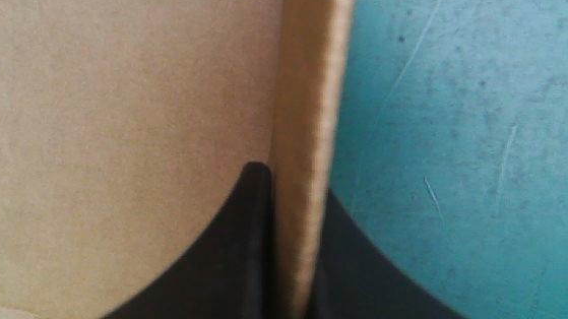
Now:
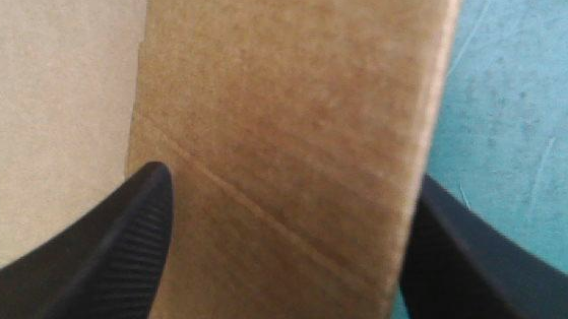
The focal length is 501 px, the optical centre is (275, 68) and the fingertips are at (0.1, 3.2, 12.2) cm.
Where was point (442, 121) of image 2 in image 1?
[402, 113]
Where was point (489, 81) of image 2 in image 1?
[448, 71]
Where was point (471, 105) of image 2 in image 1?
[432, 96]
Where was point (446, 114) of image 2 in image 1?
[407, 106]
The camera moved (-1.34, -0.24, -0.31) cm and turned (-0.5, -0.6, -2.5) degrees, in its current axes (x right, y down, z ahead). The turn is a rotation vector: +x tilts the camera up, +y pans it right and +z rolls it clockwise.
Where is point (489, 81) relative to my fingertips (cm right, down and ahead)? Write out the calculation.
In image 1: (448, 71)
Lens distortion: small
With the camera's turn undone = (448, 71) rotated by (0.5, 0.6, 2.5) degrees = (454, 74)
Parallax in x = 454 - 489 = -35 px
Pixels from centre = 454 - 275 = 179 px
Depth = (focal length * move right - pixels from centre * move ahead) / parallax = (501 * (-1.34) - 179 * (-0.31)) / (-35) = (-671.34 - (-55.49)) / (-35) = -615.85 / (-35) = 17.6 cm
Right of the camera = (x - centre x) * depth / focal length = (489 - 275) * 17.6 / 501 = 7.5 cm
Down from the camera = (y - centre y) * depth / focal length = (81 - 68) * 17.6 / 501 = 0.5 cm
From the fingertips = (right, down, depth) - fingertips = (7.5, 0.5, 17.6) - (0.1, 3.2, 12.2) = (7.4, -2.7, 5.4) cm
Between the fingers? no
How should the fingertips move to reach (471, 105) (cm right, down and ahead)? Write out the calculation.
In image 1: (432, 96)
Lens distortion: small
With the camera's turn undone = (432, 96) rotated by (0.5, 0.6, 2.5) degrees = (436, 99)
Parallax in x = 436 - 471 = -35 px
Pixels from centre = 436 - 275 = 161 px
Depth = (focal length * move right - pixels from centre * move ahead) / parallax = (501 * (-1.34) - 161 * (-0.31)) / (-35) = (-671.34 - (-49.91)) / (-35) = -621.43 / (-35) = 17.8 cm
Right of the camera = (x - centre x) * depth / focal length = (471 - 275) * 17.8 / 501 = 7.0 cm
Down from the camera = (y - centre y) * depth / focal length = (105 - 68) * 17.8 / 501 = 1.3 cm
From the fingertips = (right, down, depth) - fingertips = (7.0, 1.3, 17.8) - (0.1, 3.2, 12.2) = (6.9, -1.9, 5.6) cm
Between the fingers? no
